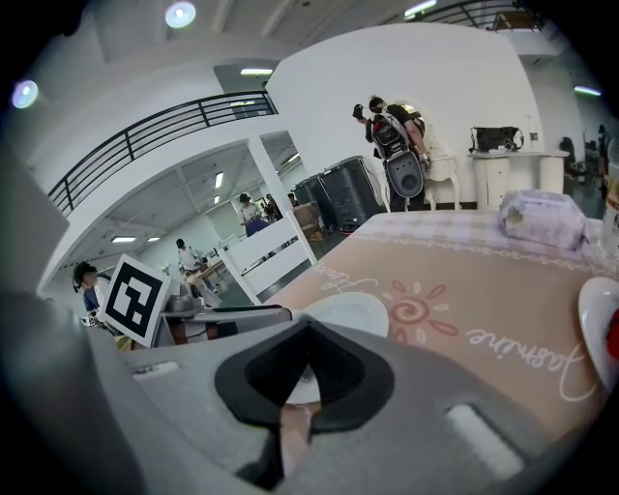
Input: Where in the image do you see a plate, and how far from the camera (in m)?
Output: (354, 311), 0.18 meters
